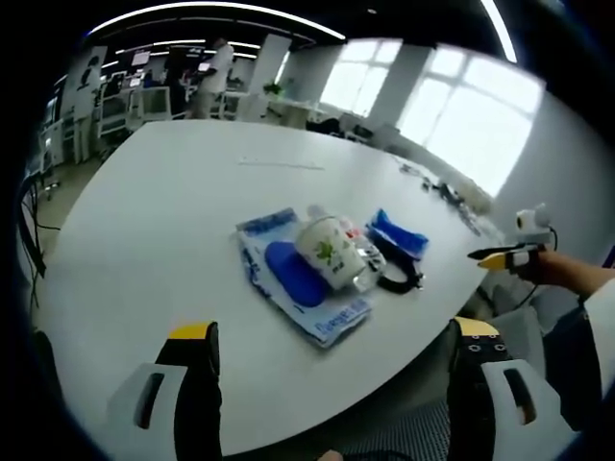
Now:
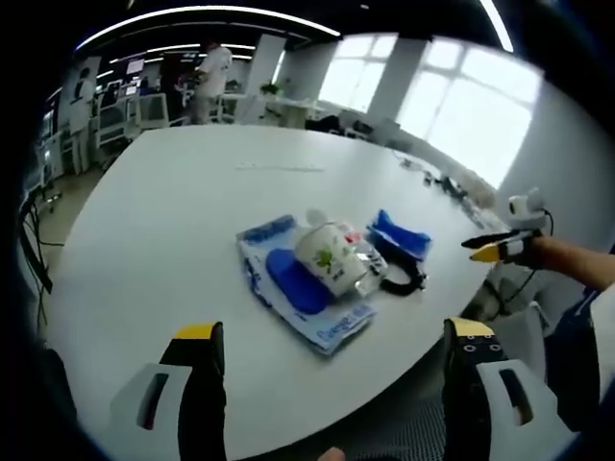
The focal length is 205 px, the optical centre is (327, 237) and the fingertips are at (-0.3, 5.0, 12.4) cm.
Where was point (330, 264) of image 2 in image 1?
[330, 256]
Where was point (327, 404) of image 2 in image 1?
[324, 398]
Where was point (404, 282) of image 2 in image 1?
[401, 280]
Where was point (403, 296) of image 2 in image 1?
[400, 294]
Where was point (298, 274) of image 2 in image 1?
[297, 266]
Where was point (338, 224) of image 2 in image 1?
[338, 219]
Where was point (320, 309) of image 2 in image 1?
[318, 302]
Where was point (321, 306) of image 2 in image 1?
[319, 299]
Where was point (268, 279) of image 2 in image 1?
[267, 271]
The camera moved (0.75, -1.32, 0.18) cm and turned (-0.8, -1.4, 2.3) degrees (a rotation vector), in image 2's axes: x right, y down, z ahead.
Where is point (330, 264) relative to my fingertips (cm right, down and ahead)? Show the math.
In image 1: (330, 256)
Lens distortion: small
With the camera's turn undone = (330, 256) rotated by (0.8, 1.4, -2.3) degrees = (336, 253)
Disparity in y = 253 - 264 = -11 px
Pixels from centre = 253 - 237 = 16 px
Depth = (focal length * move down - pixels from centre * move ahead) / disparity = (205 * (-1.32) - 16 * 0.18) / (-11) = (-270.6 - 2.88) / (-11) = -273.48 / (-11) = 24.9 cm
Right of the camera = (x - centre x) * depth / focal length = (330 - 327) * 24.9 / 205 = 0.4 cm
Down from the camera = (y - centre y) * depth / focal length = (264 - 237) * 24.9 / 205 = 3.3 cm
From the fingertips = (right, down, depth) - fingertips = (0.4, 3.3, 24.9) - (-0.3, 5.0, 12.4) = (0.7, -1.7, 12.5) cm
Between the fingers? no
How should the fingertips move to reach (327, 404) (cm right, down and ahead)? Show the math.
In image 1: (324, 398)
Lens distortion: too large to triangulate
Depth by eye ~ 16.3 cm
Right of the camera ~ -0.1 cm
Down from the camera ~ 17.8 cm
From the fingertips = (right, down, depth) - fingertips = (-0.1, 17.8, 16.3) - (-0.3, 5.0, 12.4) = (0.2, 12.8, 3.9) cm
Between the fingers? no
